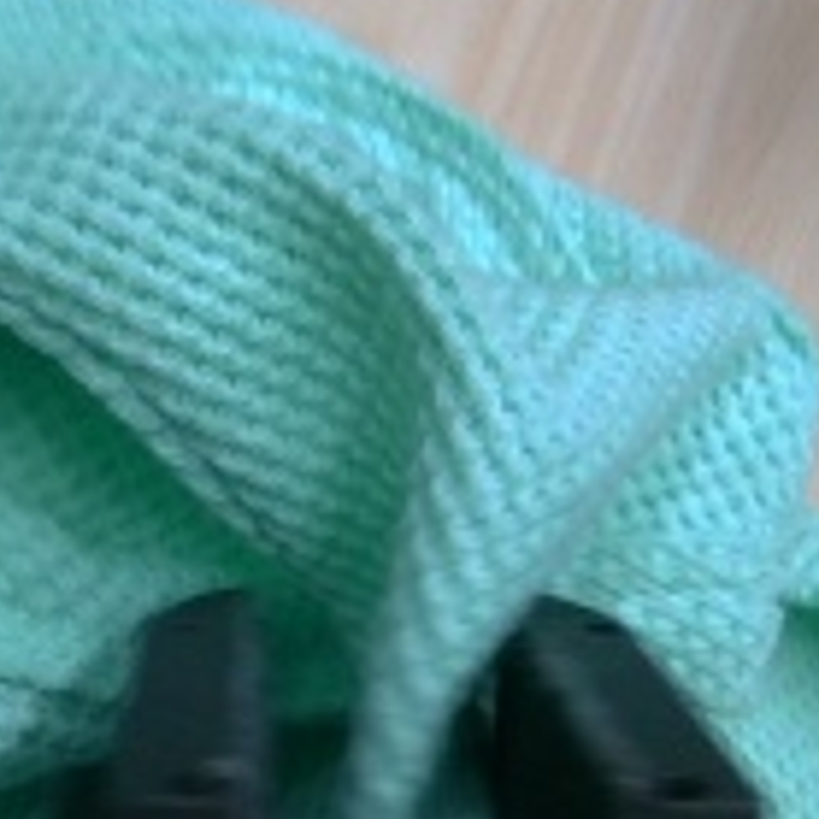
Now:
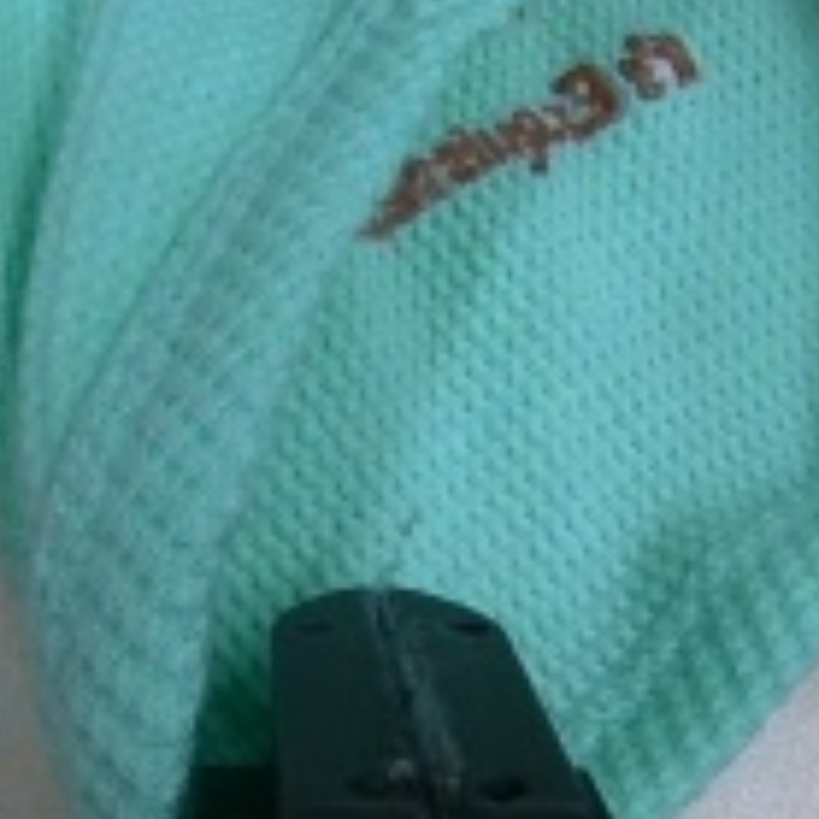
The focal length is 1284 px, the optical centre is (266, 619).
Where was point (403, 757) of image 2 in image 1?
on the gripper
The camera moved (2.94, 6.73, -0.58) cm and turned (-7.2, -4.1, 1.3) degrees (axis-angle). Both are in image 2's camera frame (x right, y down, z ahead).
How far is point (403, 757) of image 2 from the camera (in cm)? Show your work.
Same point in image 1: it moves with the camera, so can't triangulate
Depth by eye ~ 8.0 cm
